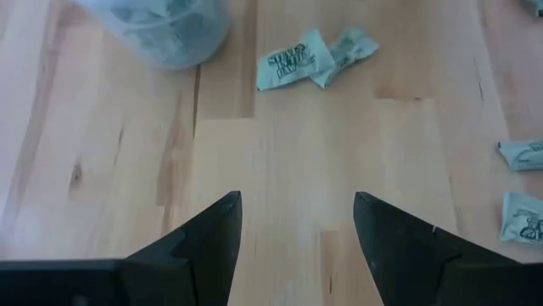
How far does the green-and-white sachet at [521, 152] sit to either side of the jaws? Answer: 152 millimetres right
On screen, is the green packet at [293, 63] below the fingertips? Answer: no
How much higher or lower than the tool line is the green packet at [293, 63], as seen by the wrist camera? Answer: 51 millimetres up
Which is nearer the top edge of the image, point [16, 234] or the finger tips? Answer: the finger tips
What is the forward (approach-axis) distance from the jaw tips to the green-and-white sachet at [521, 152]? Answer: 73 millimetres
